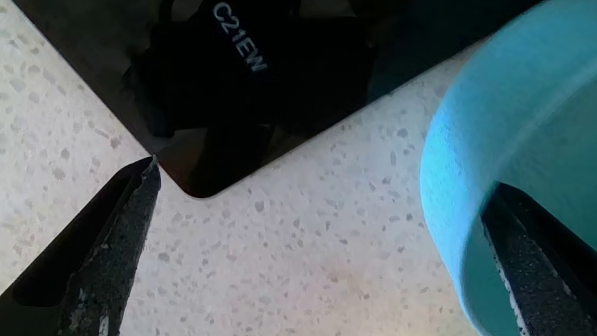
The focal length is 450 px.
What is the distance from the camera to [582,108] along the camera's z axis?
155mm

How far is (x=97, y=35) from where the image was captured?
125 millimetres

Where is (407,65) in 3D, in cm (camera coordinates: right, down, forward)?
(3.3, -3.1, 14.2)

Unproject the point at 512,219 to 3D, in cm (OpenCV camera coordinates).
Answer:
(5.3, 1.3, 11.3)

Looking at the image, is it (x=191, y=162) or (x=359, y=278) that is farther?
(x=359, y=278)

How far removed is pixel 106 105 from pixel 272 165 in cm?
5.7

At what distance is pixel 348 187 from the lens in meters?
0.168

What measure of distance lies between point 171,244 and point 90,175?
0.040 metres

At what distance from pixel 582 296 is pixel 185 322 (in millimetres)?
154

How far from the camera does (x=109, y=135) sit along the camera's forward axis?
0.145m

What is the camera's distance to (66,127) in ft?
0.466

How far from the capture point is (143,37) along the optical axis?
12.7 cm

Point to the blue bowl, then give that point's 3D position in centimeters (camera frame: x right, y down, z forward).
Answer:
(583, 120), at (9.7, -1.6, 15.7)

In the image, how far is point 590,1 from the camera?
12.0 centimetres

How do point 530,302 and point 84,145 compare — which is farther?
point 84,145

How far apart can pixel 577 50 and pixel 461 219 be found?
1.86 inches

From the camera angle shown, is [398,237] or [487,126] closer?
[487,126]

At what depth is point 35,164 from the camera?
0.146 meters
